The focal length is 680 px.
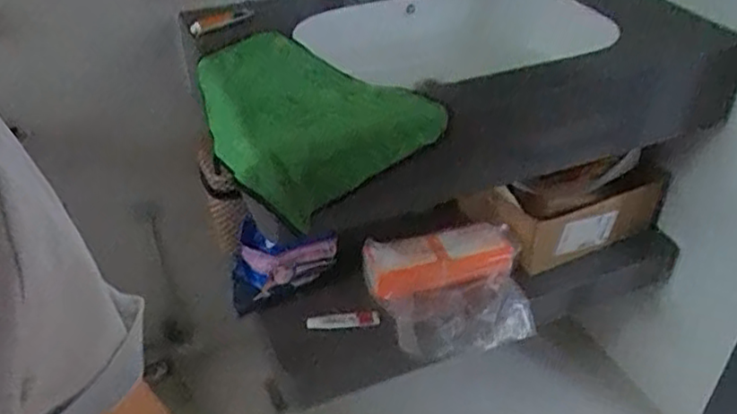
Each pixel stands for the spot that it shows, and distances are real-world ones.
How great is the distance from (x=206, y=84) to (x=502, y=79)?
0.425 metres

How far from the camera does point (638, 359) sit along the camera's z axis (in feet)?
5.128

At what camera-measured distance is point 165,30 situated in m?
1.119

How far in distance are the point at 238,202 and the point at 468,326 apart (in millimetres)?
464

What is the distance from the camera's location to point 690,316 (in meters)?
1.435

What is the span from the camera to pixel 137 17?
1.137m

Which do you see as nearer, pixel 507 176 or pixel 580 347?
pixel 507 176

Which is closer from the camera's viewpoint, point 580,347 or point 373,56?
point 373,56

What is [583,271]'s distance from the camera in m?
1.390

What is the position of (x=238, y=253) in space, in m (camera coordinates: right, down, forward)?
(-0.234, 0.083, 1.216)

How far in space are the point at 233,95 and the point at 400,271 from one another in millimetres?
457

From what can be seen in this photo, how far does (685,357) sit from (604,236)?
1.216ft

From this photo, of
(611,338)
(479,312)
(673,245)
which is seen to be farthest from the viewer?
(611,338)

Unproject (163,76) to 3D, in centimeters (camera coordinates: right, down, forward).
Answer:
(-35.5, -22.6, 117.6)

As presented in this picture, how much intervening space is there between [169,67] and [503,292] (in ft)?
2.316

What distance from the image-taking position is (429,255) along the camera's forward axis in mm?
1209

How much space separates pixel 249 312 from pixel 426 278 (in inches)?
13.11

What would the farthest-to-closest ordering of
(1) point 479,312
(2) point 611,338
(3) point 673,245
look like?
(2) point 611,338
(3) point 673,245
(1) point 479,312

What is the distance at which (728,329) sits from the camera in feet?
4.559

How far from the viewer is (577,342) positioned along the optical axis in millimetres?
1619

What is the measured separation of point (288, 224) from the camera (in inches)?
33.72

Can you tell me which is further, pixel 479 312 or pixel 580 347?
pixel 580 347

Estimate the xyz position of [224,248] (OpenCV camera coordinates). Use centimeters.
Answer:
(-26.7, 7.7, 126.2)
